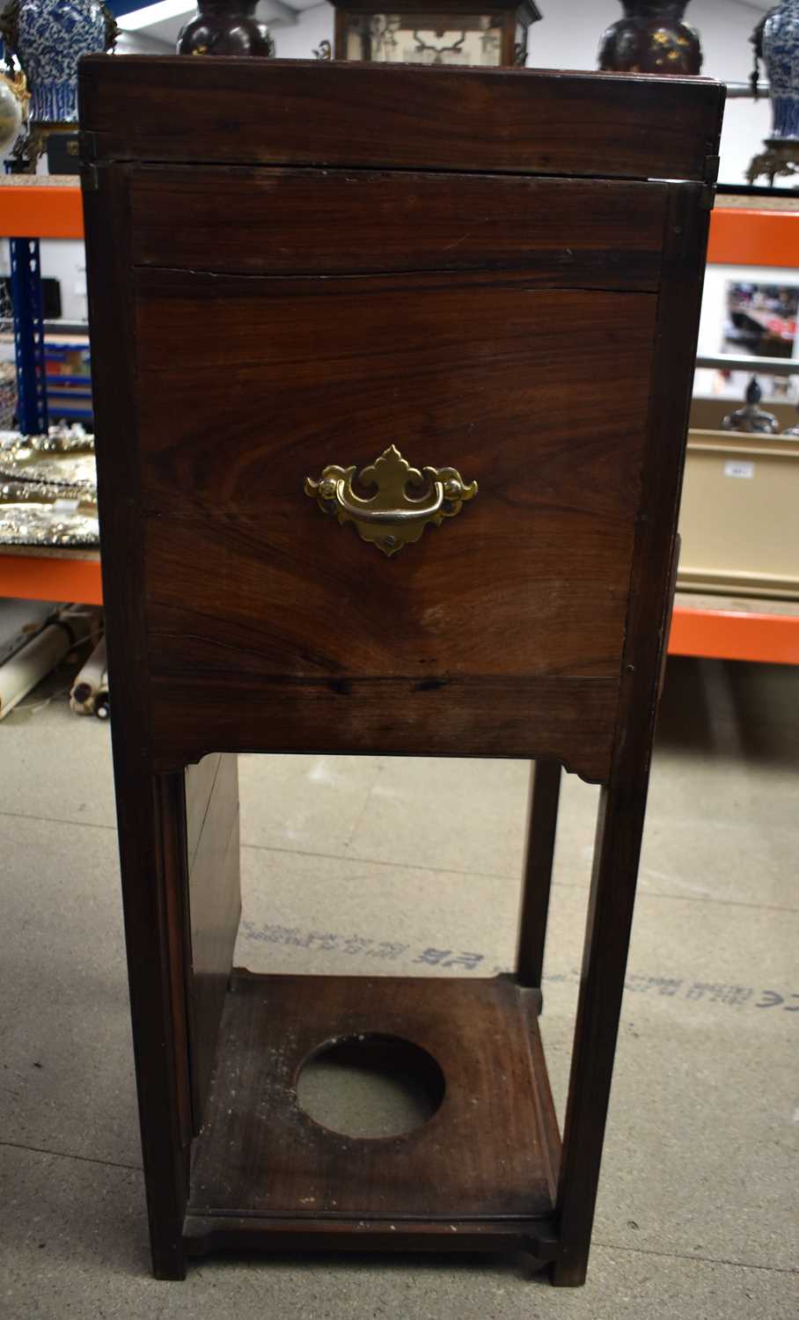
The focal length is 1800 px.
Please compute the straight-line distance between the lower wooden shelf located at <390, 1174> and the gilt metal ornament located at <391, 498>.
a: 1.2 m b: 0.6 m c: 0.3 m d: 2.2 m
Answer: b
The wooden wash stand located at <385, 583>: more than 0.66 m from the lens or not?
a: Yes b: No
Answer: a
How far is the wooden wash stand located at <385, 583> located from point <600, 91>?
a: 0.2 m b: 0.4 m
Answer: b
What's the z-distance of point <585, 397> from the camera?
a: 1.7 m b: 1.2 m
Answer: b
